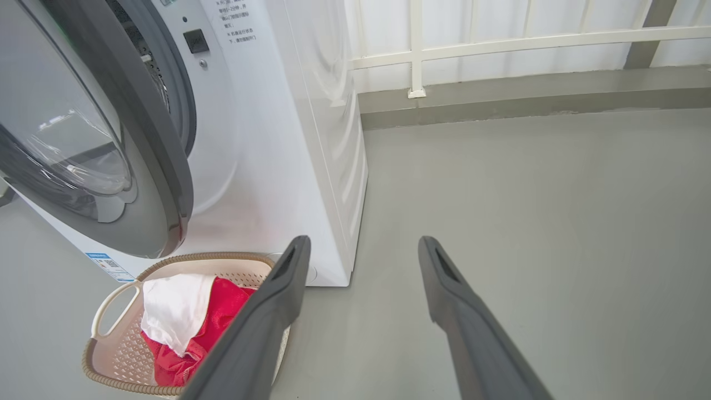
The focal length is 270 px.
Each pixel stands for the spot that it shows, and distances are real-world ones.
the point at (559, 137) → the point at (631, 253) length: 18.0 in
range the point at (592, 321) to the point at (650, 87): 36.8 in
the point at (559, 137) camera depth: 32.7 in
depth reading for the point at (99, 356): 15.5 in
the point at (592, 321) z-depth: 16.6 in
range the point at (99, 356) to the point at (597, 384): 28.5 in
